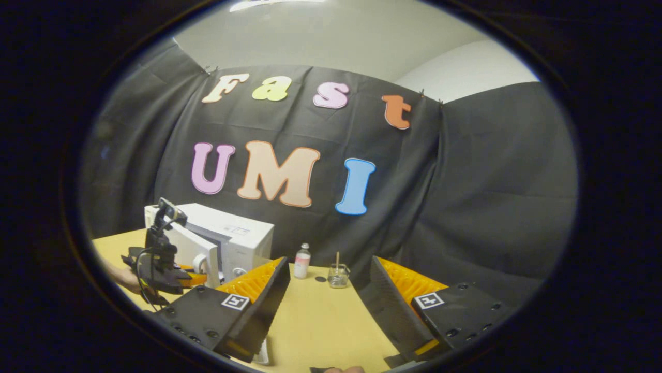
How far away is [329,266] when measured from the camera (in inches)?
30.85

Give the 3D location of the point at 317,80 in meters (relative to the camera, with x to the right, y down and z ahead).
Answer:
(-0.088, -0.728, 0.764)

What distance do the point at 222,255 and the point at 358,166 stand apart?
2.310 ft

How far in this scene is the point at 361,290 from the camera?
821mm

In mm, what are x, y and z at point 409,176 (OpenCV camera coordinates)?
(397, -80, 793)

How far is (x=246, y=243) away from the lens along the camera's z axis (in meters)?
0.382

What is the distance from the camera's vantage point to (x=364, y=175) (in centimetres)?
78.8

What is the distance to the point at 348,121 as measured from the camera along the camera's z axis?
0.773m

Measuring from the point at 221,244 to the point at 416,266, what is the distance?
86.7 cm

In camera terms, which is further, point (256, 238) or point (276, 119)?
point (276, 119)

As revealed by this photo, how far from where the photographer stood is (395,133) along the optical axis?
80.9 centimetres

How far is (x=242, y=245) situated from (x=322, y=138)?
62.3 cm

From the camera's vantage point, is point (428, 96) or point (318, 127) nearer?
point (318, 127)

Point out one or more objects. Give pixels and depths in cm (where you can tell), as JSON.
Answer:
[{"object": "small bottle", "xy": [302, 260], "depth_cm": 62.1}, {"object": "glass holder", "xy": [338, 274]}]

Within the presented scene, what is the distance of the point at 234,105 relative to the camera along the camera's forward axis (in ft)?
2.224

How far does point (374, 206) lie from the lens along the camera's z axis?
809 millimetres

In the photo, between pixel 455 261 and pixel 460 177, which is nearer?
pixel 455 261

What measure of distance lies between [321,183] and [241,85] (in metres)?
0.827
